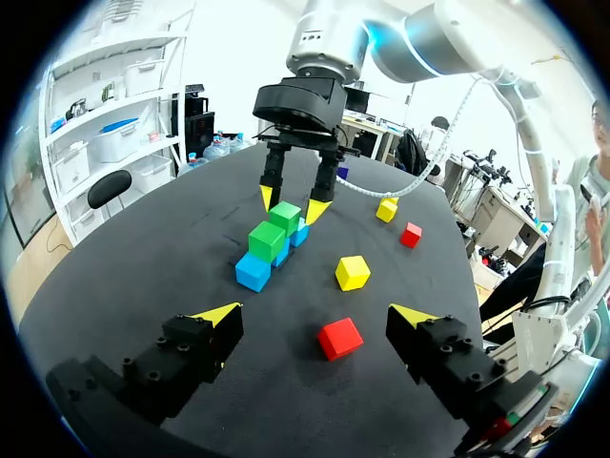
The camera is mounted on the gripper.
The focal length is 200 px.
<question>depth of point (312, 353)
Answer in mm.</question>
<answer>About 176mm</answer>
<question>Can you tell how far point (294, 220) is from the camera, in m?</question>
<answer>About 0.251m</answer>
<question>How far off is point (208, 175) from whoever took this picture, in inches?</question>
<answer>About 16.2in</answer>
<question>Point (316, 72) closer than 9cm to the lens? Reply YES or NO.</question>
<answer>NO</answer>
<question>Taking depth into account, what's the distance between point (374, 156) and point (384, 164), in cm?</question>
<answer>About 176.8cm</answer>
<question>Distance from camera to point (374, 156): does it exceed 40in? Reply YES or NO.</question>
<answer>YES</answer>
